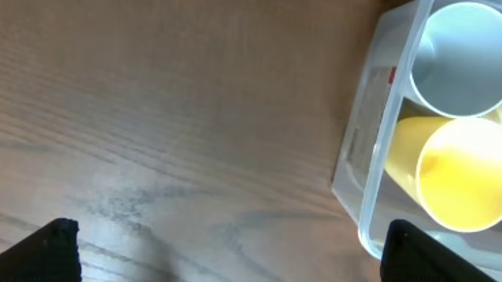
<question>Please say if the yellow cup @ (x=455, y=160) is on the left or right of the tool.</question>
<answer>right</answer>
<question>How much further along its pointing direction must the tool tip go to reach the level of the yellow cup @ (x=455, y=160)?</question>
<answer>about 195 millimetres</answer>
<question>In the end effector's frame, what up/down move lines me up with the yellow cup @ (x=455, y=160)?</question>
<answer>118 millimetres down</answer>
